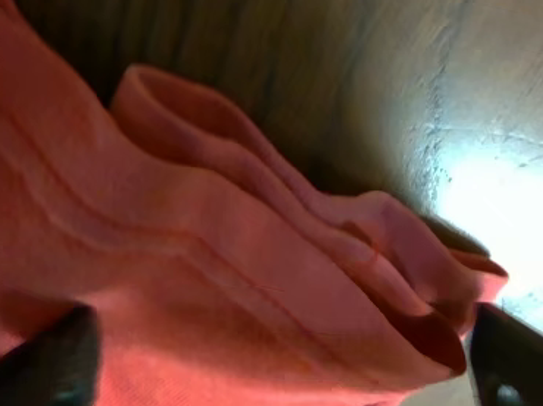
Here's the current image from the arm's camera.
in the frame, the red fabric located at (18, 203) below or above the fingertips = Above
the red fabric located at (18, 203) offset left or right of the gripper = 1.7 inches left
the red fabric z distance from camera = 3.2 inches
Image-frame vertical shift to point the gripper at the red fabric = Up
